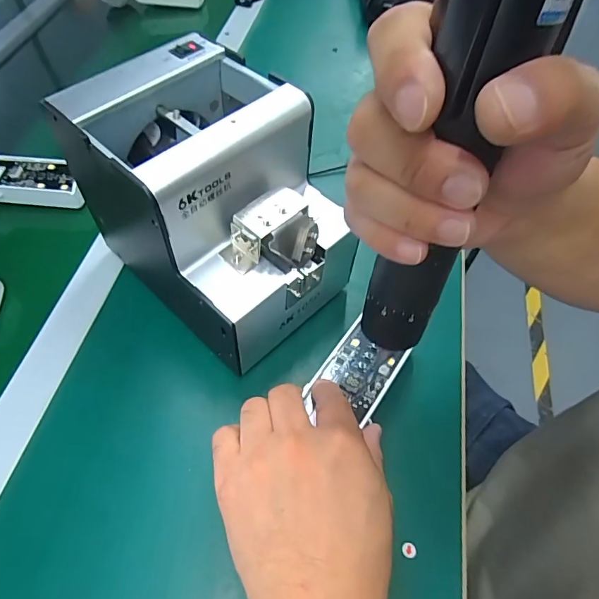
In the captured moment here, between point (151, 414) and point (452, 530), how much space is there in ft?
0.72

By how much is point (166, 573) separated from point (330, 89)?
0.54 meters

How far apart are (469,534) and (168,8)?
0.81 metres

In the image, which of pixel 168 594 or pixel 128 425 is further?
pixel 128 425

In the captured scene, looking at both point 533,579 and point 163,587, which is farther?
point 533,579

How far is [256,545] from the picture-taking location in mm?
184

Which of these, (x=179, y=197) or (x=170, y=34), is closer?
(x=179, y=197)

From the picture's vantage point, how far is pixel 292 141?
29.2cm

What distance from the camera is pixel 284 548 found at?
17.8 centimetres

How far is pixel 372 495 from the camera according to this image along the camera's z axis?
18.9 cm

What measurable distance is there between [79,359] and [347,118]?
397mm

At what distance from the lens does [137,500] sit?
268 millimetres

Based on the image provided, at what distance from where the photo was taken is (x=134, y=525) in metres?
0.26

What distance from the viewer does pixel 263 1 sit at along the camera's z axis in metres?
0.66

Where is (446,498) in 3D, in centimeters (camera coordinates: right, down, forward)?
(9.5, 13.2, 27.8)

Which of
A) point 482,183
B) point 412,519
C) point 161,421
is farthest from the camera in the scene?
point 161,421

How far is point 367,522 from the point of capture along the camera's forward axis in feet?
0.60

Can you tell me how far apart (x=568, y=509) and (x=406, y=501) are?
0.381ft

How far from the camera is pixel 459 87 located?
0.482 feet

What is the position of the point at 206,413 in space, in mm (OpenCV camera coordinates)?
(-71, 86, 305)

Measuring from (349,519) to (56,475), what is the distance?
0.21m

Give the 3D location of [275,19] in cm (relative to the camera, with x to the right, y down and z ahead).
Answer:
(-3.8, -38.7, 60.2)

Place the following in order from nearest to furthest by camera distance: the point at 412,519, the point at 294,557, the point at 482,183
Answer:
the point at 482,183 < the point at 294,557 < the point at 412,519
